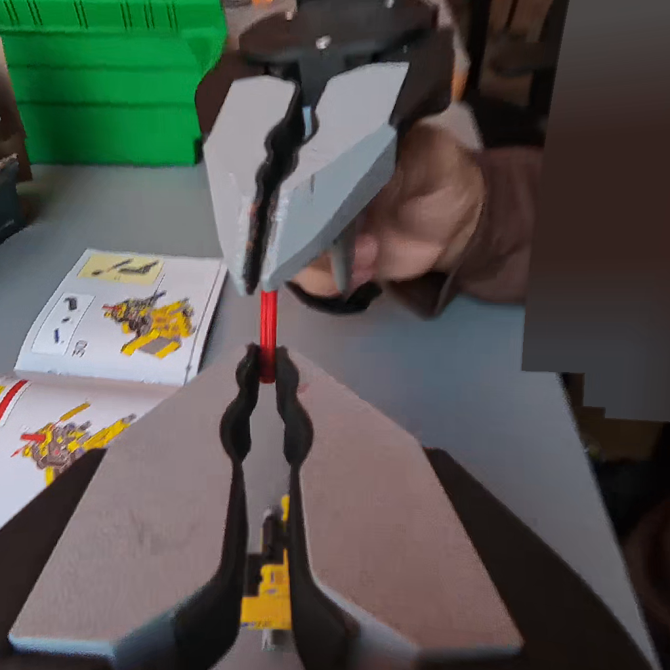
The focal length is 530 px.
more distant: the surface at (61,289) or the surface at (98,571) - the surface at (61,289)
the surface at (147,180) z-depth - 442 mm
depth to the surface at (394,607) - 66 mm
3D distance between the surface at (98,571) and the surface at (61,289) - 294 mm
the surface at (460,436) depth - 272 mm
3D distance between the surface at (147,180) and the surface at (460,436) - 330 mm
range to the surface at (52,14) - 541 mm
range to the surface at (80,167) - 449 mm
